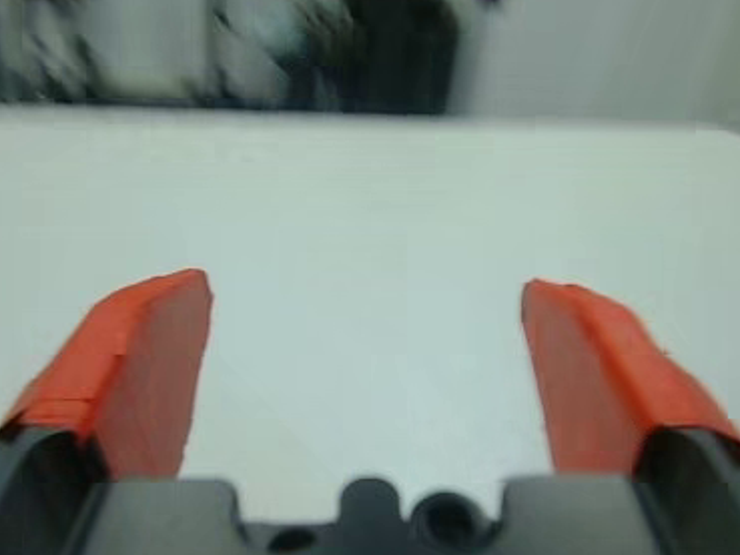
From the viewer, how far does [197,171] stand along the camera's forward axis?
0.489 metres

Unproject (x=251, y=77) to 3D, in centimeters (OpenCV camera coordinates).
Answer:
(-45.0, -75.5, 240.0)

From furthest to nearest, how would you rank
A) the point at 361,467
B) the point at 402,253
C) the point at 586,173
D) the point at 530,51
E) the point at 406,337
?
the point at 530,51 → the point at 586,173 → the point at 402,253 → the point at 406,337 → the point at 361,467

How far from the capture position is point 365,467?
0.209 metres

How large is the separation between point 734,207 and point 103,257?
0.530 meters

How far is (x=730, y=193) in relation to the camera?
23.62 inches

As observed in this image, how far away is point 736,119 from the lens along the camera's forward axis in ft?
9.369

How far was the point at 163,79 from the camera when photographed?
2.387 metres

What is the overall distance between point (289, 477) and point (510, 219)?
0.323 metres

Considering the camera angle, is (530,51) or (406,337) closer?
(406,337)

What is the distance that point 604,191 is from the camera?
560mm

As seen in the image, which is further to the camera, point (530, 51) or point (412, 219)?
point (530, 51)

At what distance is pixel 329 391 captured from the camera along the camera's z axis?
9.75 inches

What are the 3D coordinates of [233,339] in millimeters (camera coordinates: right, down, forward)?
(-63, 29, 275)

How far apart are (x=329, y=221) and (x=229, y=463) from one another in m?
0.246

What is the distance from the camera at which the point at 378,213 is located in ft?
1.474

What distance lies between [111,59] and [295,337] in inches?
93.50

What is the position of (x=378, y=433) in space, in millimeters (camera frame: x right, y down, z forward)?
(3, 60, 227)

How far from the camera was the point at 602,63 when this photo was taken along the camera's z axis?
9.235ft

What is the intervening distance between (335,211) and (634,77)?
9.417 feet

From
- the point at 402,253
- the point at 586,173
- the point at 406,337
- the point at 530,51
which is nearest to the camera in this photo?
the point at 406,337

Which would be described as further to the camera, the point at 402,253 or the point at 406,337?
the point at 402,253

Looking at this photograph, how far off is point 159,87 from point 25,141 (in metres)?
2.051
